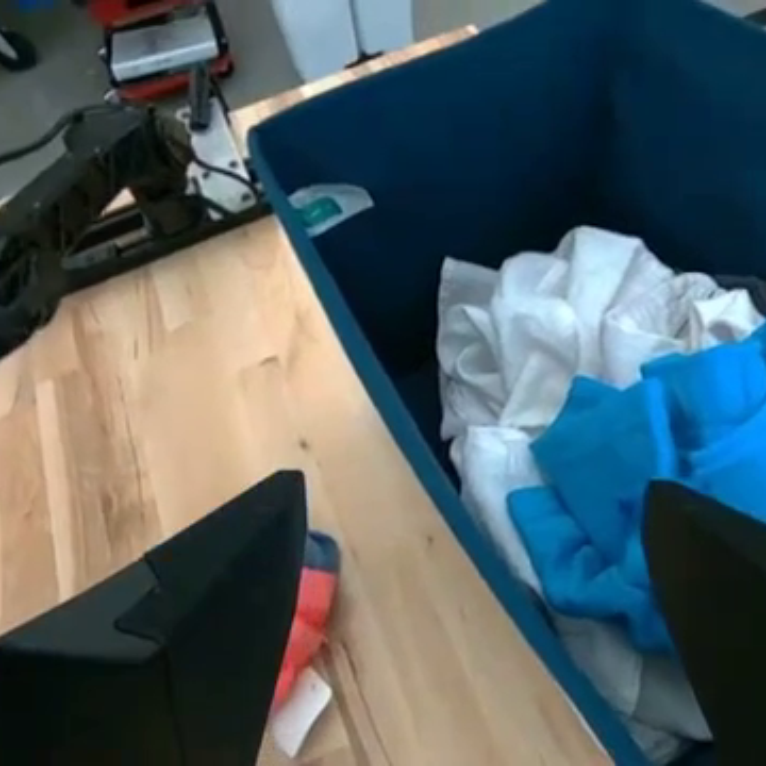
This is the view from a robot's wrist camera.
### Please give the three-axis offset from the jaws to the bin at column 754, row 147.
Relative to the jaws and in their own frame, the bin at column 754, row 147 is 18.9 cm right, 4.7 cm up and 33.4 cm forward.

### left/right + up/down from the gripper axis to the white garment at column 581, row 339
The alignment correction needed for the white garment at column 581, row 339 in the gripper frame is 8.8 cm right and 6.1 cm down.

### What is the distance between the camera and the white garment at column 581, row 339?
Seen from the camera, the white garment at column 581, row 339 lies at a depth of 40.9 cm.

